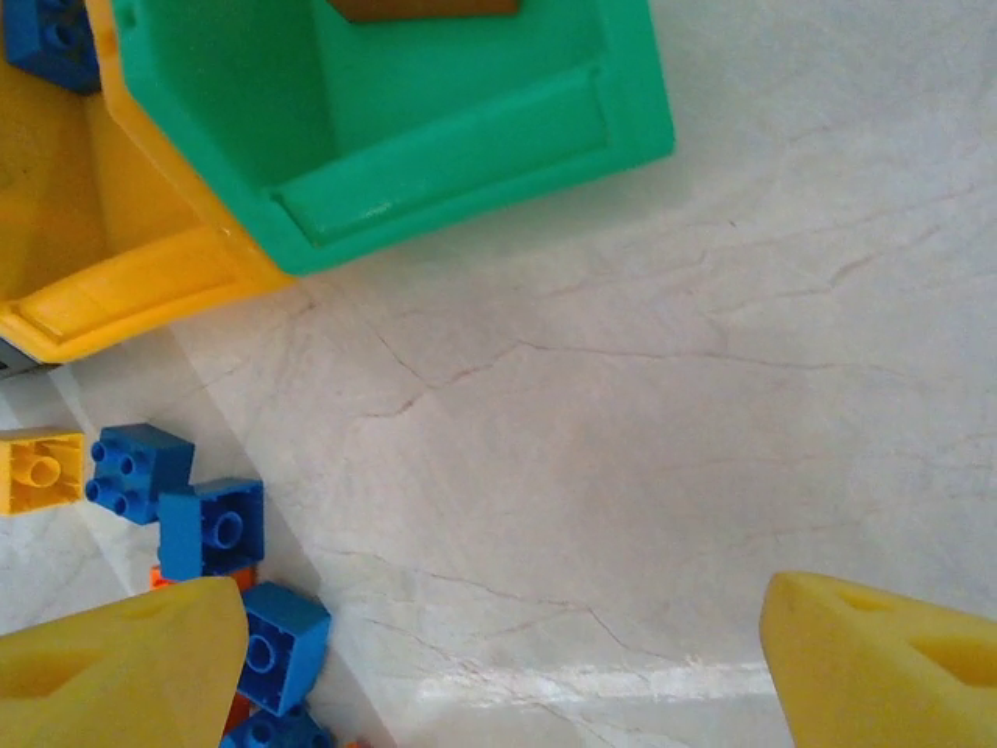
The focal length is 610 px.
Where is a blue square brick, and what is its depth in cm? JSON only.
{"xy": [209, 521], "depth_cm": 21.8}
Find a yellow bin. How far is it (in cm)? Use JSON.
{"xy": [122, 276], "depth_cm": 20.2}
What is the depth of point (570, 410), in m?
0.191
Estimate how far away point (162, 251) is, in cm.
19.3
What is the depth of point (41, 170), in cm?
24.0
